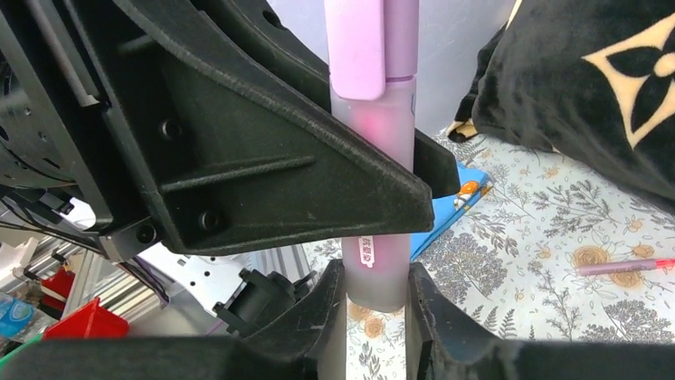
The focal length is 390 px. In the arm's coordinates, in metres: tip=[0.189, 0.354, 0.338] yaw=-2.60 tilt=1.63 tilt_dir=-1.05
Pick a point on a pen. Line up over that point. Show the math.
Pen: at (644, 264)
Where the gripper would land: (378, 269)
Offset right in the picture ≈ 0.174 m
Offset up in the picture ≈ 0.172 m
Picture right, in the arm's axes = (cos(yaw), sin(yaw)) = (cos(-2.60), sin(-2.60)) = (-0.857, -0.516)
Picture up, in the arm's axes = (-sin(yaw), cos(yaw)) = (0.516, -0.857)
Move = offset right × picture right + offset up × picture up = 0.174 × (-0.857, -0.516) + 0.172 × (0.516, -0.857) = (-0.060, -0.237) m
Target = tip + move = (0.189, 0.354) + (-0.060, -0.237) = (0.129, 0.117) m
Length of the move = √((-0.060)² + (-0.237)²) = 0.244 m
Lined up already (within 0.02 m)? 0.244 ≥ 0.02, so no
